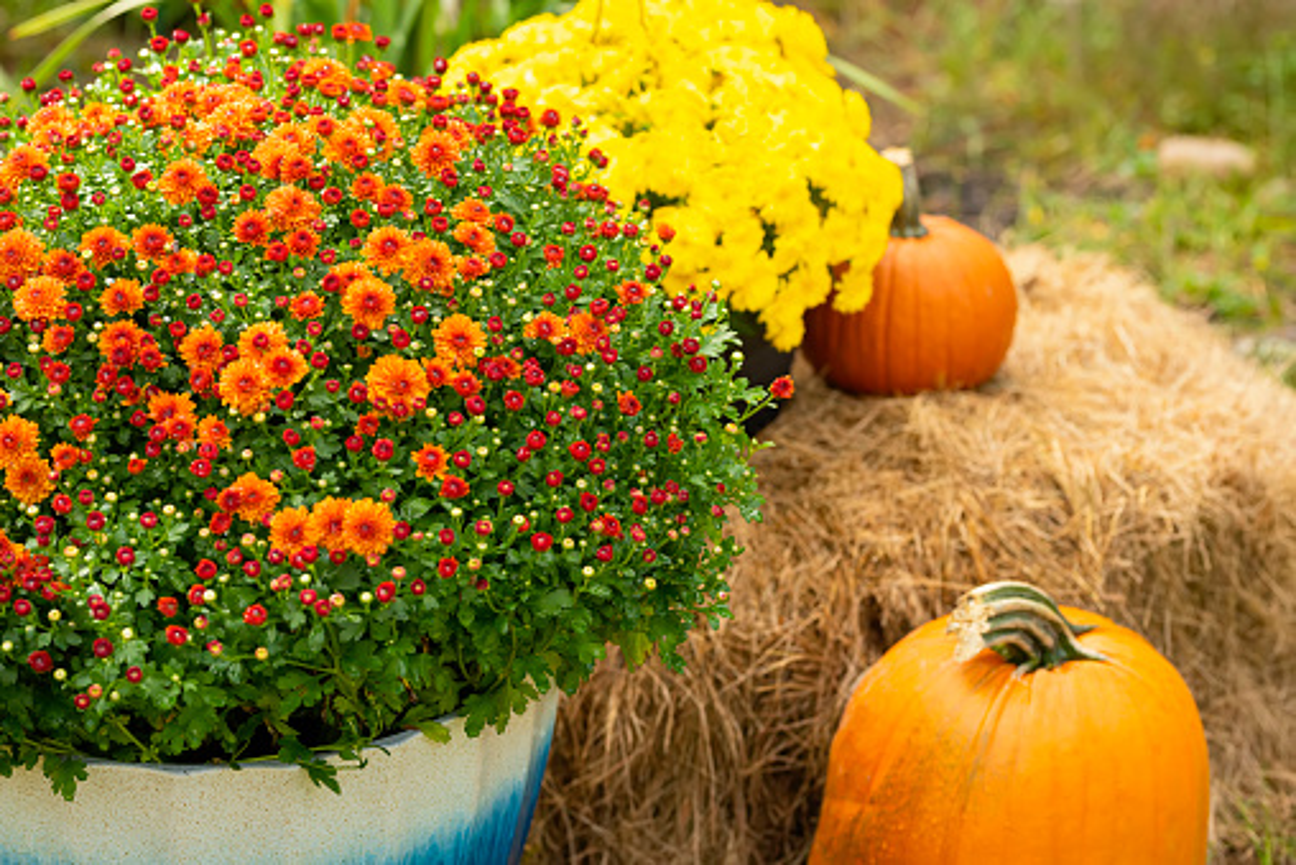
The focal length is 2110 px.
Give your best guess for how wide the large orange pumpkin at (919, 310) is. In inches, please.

I'd estimate 7.1 in.

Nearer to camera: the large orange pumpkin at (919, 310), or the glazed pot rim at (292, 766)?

I'd say the glazed pot rim.

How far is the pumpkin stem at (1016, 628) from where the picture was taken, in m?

1.518 m, roughly.

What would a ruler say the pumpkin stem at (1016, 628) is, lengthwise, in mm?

113 mm end to end.

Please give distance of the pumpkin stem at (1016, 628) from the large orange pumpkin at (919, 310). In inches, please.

That's roughly 16.6 in.

